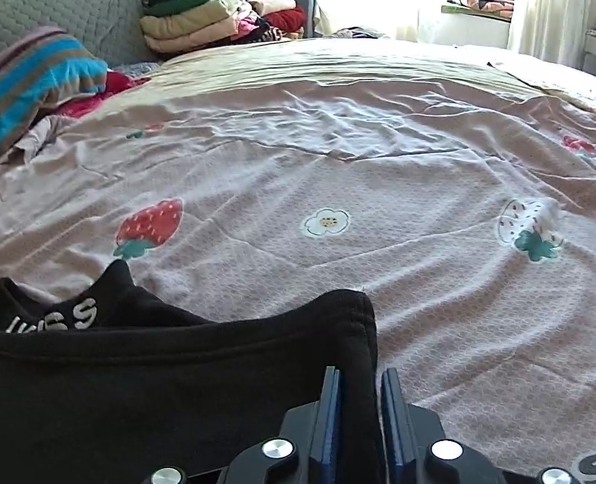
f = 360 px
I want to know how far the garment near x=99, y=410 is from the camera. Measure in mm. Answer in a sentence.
Relative to the camera, the garment near x=99, y=410 sits at a depth of 135 mm.

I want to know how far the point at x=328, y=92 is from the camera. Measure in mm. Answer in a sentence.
Relative to the camera, the point at x=328, y=92 sits at a depth of 492 mm.

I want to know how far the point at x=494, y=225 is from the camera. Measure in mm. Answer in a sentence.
Relative to the camera, the point at x=494, y=225 sits at a depth of 224 mm.

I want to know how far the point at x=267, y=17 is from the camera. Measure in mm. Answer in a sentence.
Relative to the camera, the point at x=267, y=17 sits at a depth of 1655 mm.

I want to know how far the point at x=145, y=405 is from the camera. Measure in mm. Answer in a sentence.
Relative to the camera, the point at x=145, y=405 sits at a depth of 135 mm.

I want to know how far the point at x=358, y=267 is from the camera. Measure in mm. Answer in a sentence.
Relative to the camera, the point at x=358, y=267 sits at a depth of 212 mm.

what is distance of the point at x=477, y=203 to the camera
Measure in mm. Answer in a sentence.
The z-distance from the camera to the point at x=477, y=203 is 249 mm.

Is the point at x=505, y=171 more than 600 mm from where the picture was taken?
No.

